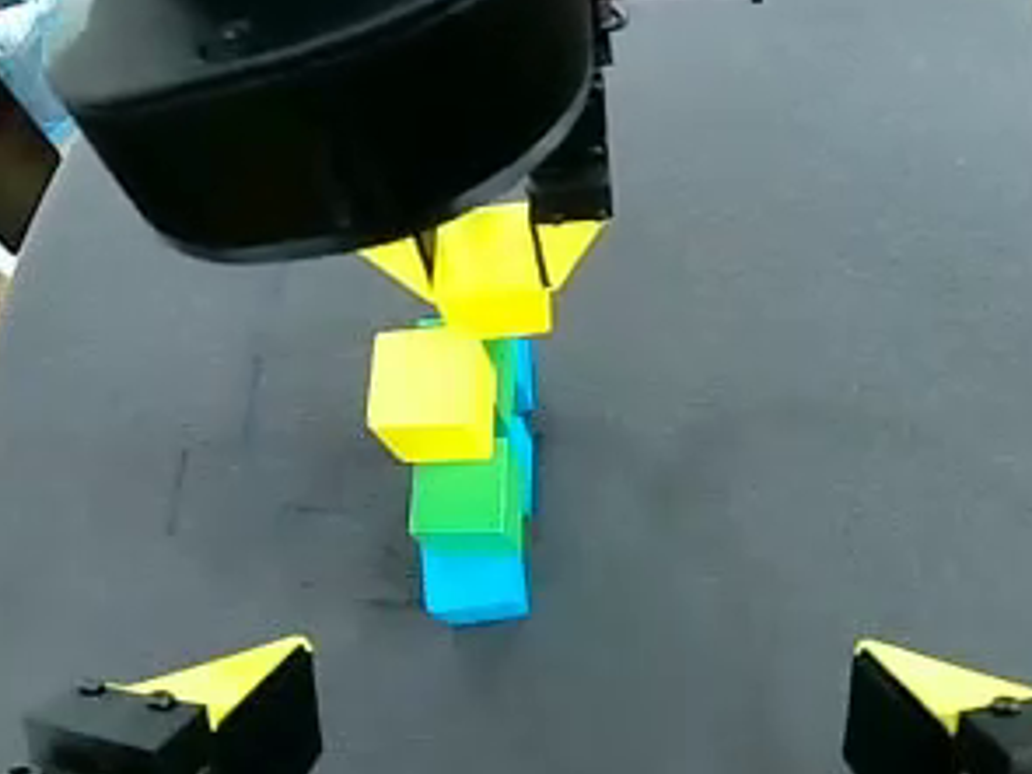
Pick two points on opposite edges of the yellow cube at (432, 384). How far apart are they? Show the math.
Real size ≈ 3.7 cm
Opposite edges: (432, 330), (432, 460)
Size in pixels = 460 − 330 = 130 px
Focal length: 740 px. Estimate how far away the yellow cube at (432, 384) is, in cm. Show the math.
Depth = focal length × real size / size in pixels = 740 × 3.7 / 130 = 21.1 cm
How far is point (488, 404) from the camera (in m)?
0.217
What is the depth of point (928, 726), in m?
0.076
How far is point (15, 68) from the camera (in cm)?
136.0
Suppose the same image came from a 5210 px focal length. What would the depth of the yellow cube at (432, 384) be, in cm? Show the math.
Depth = focal length × real size / size in pixels = 5210 × 3.7 / 130 = 148.3 cm
